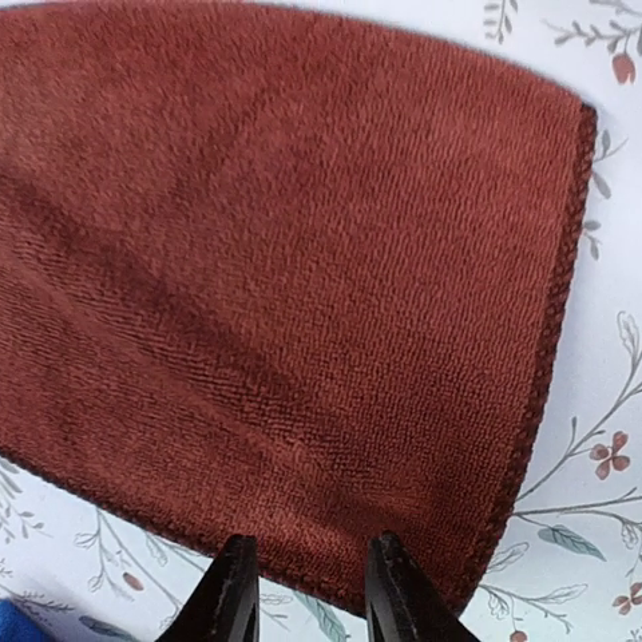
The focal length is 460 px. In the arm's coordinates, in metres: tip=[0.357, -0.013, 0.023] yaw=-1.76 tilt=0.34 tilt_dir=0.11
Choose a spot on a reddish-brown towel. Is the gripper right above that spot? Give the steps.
Reddish-brown towel: pixel (221, 261)
Spot straight below the gripper: (318, 514)
Offset right in the picture ~ -0.022 m
Offset up in the picture ~ 0.064 m
Picture right, in the arm's axes = (cos(yaw), sin(yaw)) = (cos(-1.76), sin(-1.76)) = (-0.188, -0.982)
Picture up, in the arm's axes = (-sin(yaw), cos(yaw)) = (0.982, -0.188)
Move = offset right * picture right + offset up * picture up = -0.022 * (-0.188, -0.982) + 0.064 * (0.982, -0.188) = (0.067, 0.010) m
Goal = tip + move = (0.357, -0.013) + (0.067, 0.010) = (0.424, -0.003) m
Distance to move = sqrt(0.067**2 + 0.010**2) = 0.068 m
Lined up (within 0.02 m)? 0.068 >= 0.02, so no
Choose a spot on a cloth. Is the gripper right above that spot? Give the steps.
Cloth: pixel (2, 622)
Spot straight below the gripper: (318, 514)
Offset right in the picture ~ -0.128 m
Offset up in the picture ~ -0.070 m
Picture right, in the arm's axes = (cos(yaw), sin(yaw)) = (cos(-1.76), sin(-1.76)) = (-0.188, -0.982)
Picture up, in the arm's axes = (-sin(yaw), cos(yaw)) = (0.982, -0.188)
Move = offset right * picture right + offset up * picture up = -0.128 * (-0.188, -0.982) + (-0.070) * (0.982, -0.188) = (-0.045, 0.139) m
Goal = tip + move = (0.357, -0.013) + (-0.045, 0.139) = (0.312, 0.126) m
Distance to move = sqrt((-0.045)**2 + 0.139**2) = 0.146 m
Lined up (within 0.02 m)? 0.146 >= 0.02, so no
